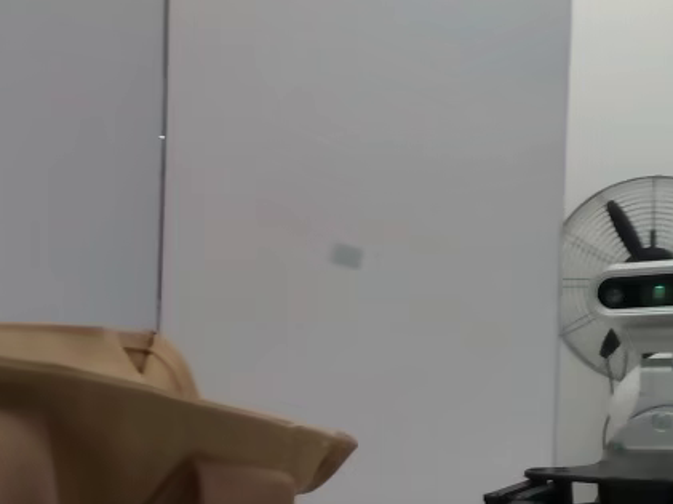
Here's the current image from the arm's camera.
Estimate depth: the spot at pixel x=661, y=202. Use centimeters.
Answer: 270.8 centimetres
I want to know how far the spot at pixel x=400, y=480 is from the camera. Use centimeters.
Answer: 95.7 centimetres
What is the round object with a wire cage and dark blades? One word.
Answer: Fan
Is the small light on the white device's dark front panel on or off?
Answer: It is on, glowing green.
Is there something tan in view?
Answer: Yes, there is a tan item at the lower left.
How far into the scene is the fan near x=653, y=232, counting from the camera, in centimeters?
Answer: 271.3 centimetres
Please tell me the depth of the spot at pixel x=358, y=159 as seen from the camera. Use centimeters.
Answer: 96.6 centimetres
